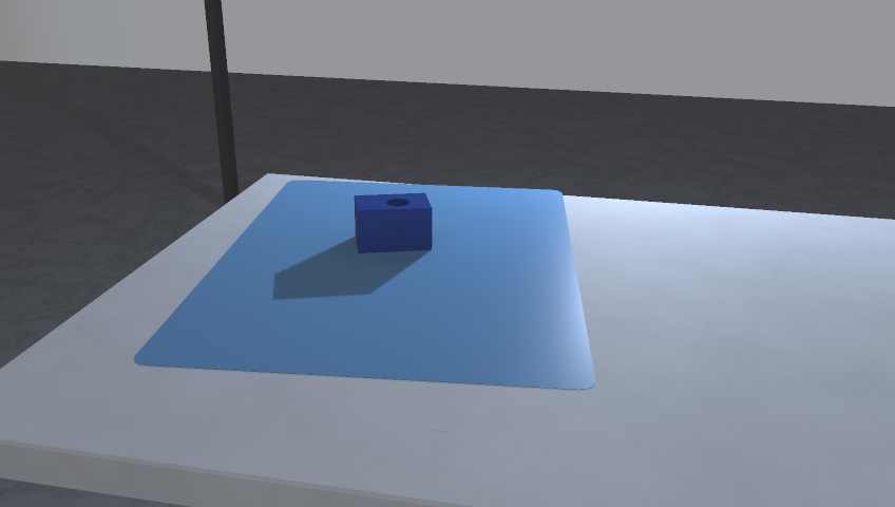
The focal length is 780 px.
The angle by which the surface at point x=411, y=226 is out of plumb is 0 deg.
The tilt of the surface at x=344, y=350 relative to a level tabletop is 0 deg.
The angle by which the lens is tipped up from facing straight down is 67 deg.
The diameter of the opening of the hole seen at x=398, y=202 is 0.9 inches.
